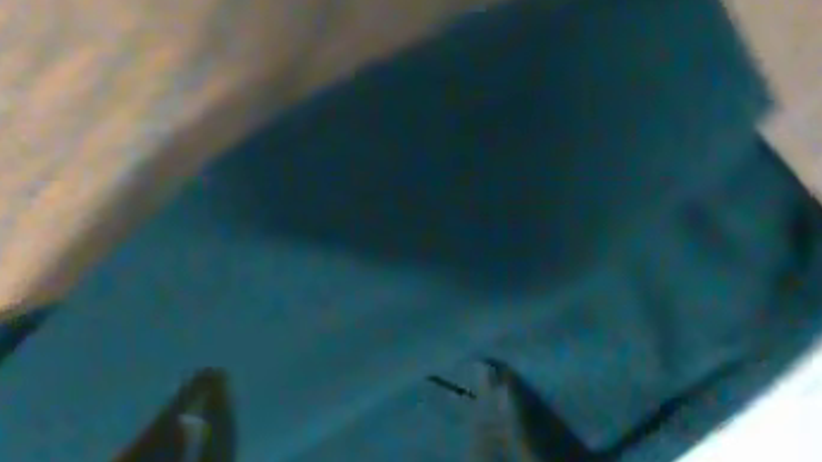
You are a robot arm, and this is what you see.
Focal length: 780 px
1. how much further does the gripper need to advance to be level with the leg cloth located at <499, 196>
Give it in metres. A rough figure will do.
Around 0.06 m forward.
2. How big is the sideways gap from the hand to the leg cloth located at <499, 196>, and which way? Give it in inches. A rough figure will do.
Maybe 1 in right.
